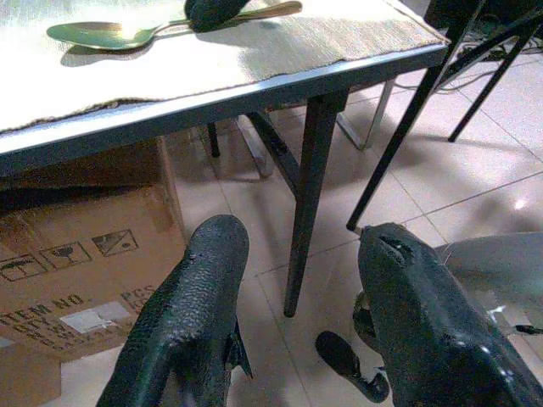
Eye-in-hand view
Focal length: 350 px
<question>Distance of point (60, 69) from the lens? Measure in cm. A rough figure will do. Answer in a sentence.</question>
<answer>Measured from the camera, point (60, 69) is 23cm away.</answer>
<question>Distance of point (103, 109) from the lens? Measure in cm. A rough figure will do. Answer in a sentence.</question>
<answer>Measured from the camera, point (103, 109) is 21cm away.</answer>
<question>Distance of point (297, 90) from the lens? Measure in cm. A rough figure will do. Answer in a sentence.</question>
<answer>Measured from the camera, point (297, 90) is 24cm away.</answer>
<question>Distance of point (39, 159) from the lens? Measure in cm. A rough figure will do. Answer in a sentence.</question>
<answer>Measured from the camera, point (39, 159) is 20cm away.</answer>
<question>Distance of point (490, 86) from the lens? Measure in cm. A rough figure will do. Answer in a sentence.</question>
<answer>Measured from the camera, point (490, 86) is 109cm away.</answer>
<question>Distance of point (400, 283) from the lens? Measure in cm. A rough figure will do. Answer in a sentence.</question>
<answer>Measured from the camera, point (400, 283) is 7cm away.</answer>
